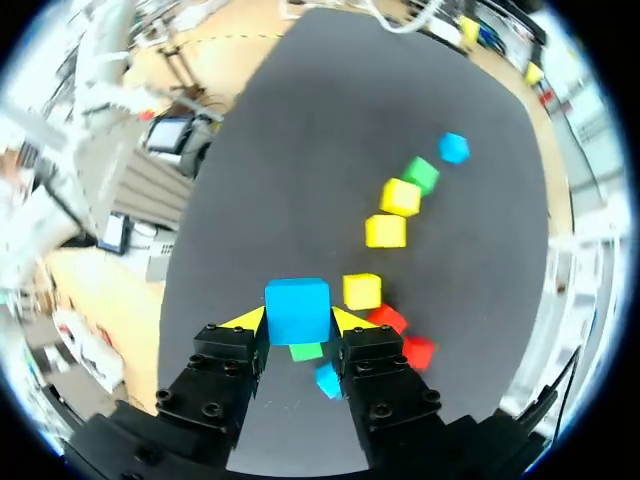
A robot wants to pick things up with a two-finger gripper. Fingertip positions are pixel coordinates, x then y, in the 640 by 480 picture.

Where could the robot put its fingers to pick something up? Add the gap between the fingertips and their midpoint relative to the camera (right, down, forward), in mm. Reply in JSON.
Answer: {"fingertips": [[334, 291], [383, 287]], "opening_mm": 54, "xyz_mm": [55, 59, 211]}

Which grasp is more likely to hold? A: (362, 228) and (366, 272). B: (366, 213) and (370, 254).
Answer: B

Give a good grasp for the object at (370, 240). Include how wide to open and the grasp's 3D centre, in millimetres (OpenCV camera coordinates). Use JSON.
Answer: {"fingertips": [[379, 211], [383, 255]], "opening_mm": 47, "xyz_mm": [81, 0, 217]}

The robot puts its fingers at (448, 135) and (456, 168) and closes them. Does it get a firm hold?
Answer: Yes

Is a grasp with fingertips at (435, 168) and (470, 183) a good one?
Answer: No

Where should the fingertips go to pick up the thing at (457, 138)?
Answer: [[435, 142], [465, 162]]

